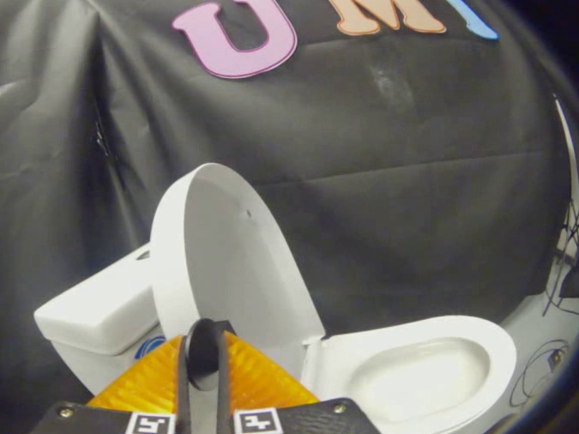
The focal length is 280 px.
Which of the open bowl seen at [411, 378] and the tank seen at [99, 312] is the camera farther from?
open bowl

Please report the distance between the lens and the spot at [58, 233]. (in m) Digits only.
0.366

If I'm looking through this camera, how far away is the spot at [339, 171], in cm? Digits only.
68.3

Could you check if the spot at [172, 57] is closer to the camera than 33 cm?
no

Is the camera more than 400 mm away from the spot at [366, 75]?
yes

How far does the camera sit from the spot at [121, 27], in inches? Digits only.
22.9

